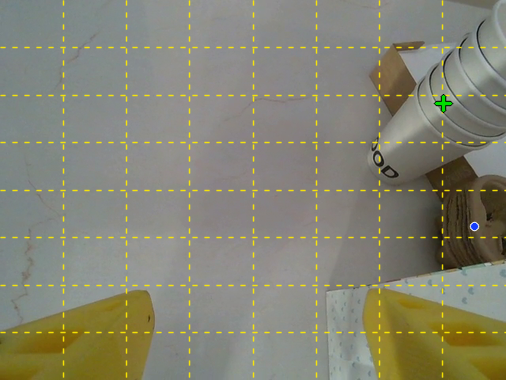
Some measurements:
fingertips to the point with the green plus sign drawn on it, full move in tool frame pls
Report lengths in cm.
right 15.8 cm, up 2.5 cm, forward 19.8 cm

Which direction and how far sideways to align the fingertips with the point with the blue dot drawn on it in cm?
right 20.2 cm

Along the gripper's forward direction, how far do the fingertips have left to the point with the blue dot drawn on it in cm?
17.4 cm

